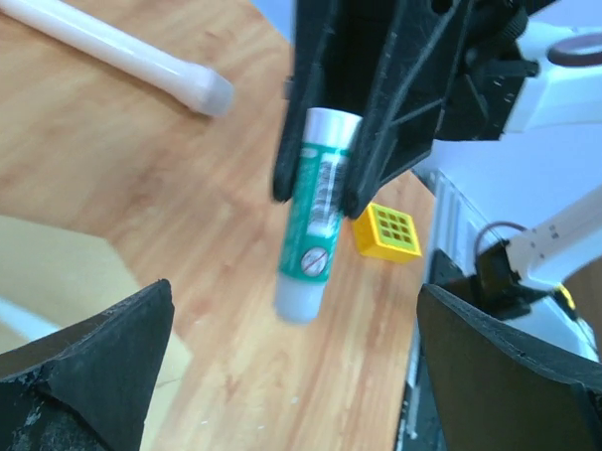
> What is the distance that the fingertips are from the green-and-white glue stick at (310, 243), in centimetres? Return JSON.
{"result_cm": 2}
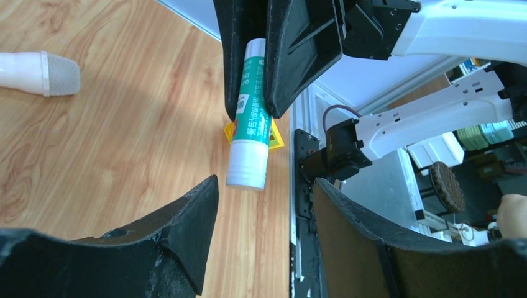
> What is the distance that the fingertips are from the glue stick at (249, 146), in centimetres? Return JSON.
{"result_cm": 3}
